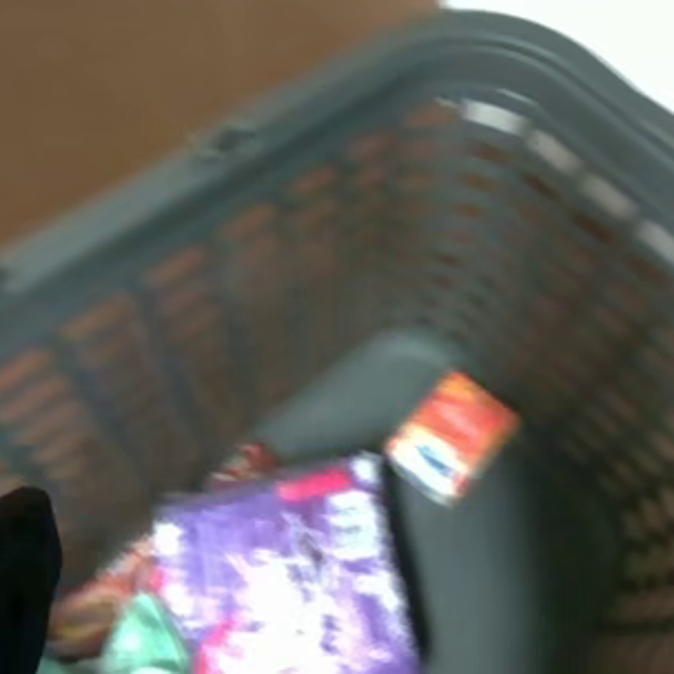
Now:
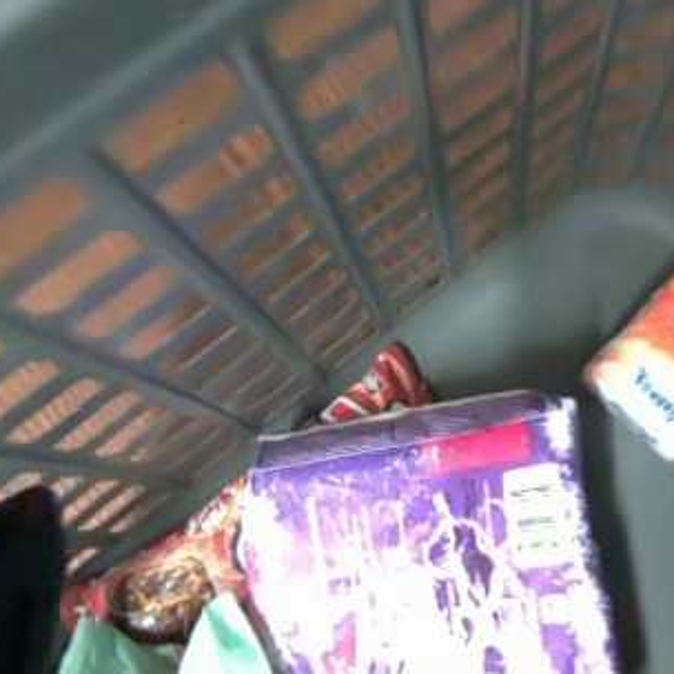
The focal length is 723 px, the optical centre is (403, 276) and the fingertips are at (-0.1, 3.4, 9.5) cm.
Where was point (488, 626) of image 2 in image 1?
[323, 597]
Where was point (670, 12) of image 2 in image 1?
[422, 227]
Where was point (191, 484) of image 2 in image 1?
[102, 546]
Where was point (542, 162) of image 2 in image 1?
[353, 315]
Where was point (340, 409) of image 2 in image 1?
[216, 481]
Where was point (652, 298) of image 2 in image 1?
[424, 399]
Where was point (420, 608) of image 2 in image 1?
[277, 586]
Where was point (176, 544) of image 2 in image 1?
[91, 586]
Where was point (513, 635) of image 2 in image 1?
[340, 604]
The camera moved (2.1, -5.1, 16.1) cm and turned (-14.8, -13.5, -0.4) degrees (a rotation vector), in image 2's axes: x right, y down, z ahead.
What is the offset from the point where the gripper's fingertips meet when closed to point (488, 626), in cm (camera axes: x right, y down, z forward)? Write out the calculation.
Same point in image 1: (323, 597)
Lens distortion: small
Without the rotation = (323, 597) rotated by (14.8, 13.5, 0.4) degrees = (493, 392)
Parallax in y = 392 - 626 = -234 px
Pixels from centre = 392 - 276 = 116 px
Depth = (focal length × move down - pixels from centre × move ahead) / parallax = (723 × (-5.1) - 116 × 16.1) / (-234) = (-3687.3 - 1867.6) / (-234) = -5554.9 / (-234) = 23.7 cm
Right of the camera = (x - centre x) × depth / focal length = (488 - 403) × 23.7 / 723 = 2.8 cm
Down from the camera = (y - centre y) × depth / focal length = (626 - 276) × 23.7 / 723 = 11.5 cm
Offset = (right, down, depth) - fingertips = (2.8, 11.5, 23.7) - (-0.1, 3.4, 9.5) = (2.9, 8.1, 14.2) cm
Between the fingers? no
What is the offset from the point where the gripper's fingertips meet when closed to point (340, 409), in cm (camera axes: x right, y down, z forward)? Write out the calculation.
Same point in image 1: (216, 481)
Lens distortion: small
Without the rotation = (216, 481) rotated by (14.8, 13.5, 0.4) degrees = (394, 284)
Parallax in y = 284 - 409 = -125 px
Pixels from centre = 284 - 276 = 8 px
Depth = (focal length × move down - pixels from centre × move ahead) / parallax = (723 × (-5.1) - 8 × 16.1) / (-125) = (-3687.3 - 128.8) / (-125) = -3816.1 / (-125) = 30.5 cm
Right of the camera = (x - centre x) × depth / focal length = (340 - 403) × 30.5 / 723 = -2.7 cm
Down from the camera = (y - centre y) × depth / focal length = (409 - 276) × 30.5 / 723 = 5.6 cm
Offset = (right, down, depth) - fingertips = (-2.7, 5.6, 30.5) - (-0.1, 3.4, 9.5) = (-2.6, 2.2, 21.0) cm
Between the fingers? no
